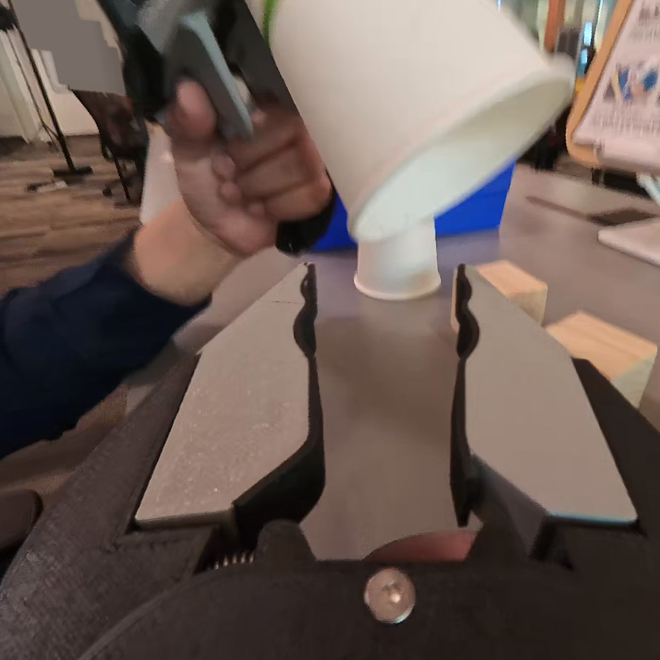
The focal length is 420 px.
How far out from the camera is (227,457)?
2.93 inches

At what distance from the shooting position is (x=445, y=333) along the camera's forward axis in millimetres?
339

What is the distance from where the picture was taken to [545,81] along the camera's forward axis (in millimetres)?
102

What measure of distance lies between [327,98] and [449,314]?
0.891ft

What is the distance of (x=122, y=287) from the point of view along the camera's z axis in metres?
0.310

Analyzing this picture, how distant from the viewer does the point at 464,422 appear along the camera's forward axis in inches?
2.96

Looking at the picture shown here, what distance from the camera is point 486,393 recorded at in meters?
0.080

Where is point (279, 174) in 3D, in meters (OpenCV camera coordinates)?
(-0.025, -0.086, 0.233)

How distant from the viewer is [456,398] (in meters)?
0.081

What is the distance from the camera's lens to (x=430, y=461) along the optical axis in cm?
23.2

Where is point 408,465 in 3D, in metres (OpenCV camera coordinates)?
(0.046, 0.074, 0.232)

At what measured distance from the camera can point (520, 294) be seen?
283 millimetres

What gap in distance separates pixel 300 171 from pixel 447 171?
0.099 m

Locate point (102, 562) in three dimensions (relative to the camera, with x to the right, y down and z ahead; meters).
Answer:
(-0.029, 0.031, 0.063)
